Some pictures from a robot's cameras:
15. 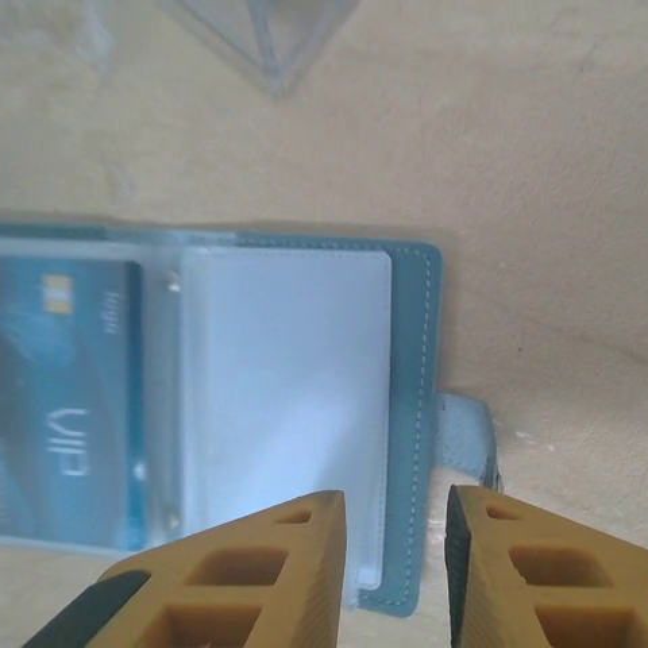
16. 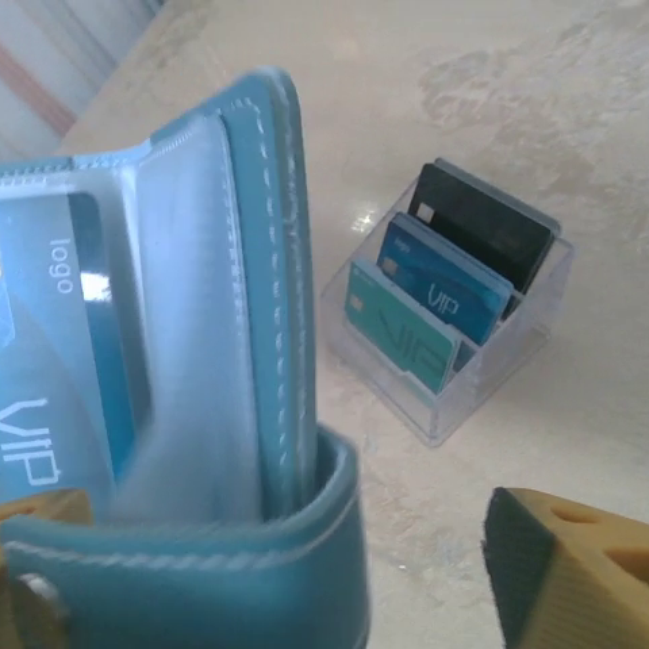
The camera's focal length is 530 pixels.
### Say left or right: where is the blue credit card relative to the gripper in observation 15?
left

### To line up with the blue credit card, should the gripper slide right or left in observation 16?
right

